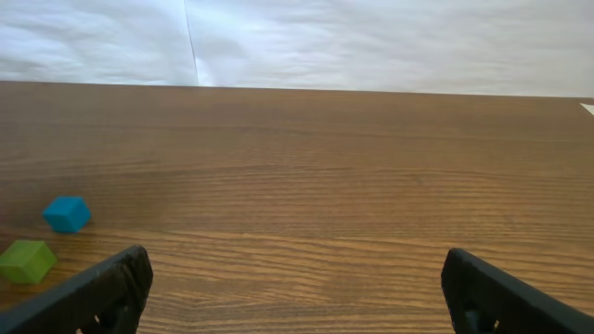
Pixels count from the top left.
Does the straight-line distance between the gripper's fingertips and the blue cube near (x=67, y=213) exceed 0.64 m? Nope.
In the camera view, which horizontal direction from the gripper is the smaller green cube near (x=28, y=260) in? Left.
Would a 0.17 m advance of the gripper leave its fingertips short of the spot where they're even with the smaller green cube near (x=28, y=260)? Nope.
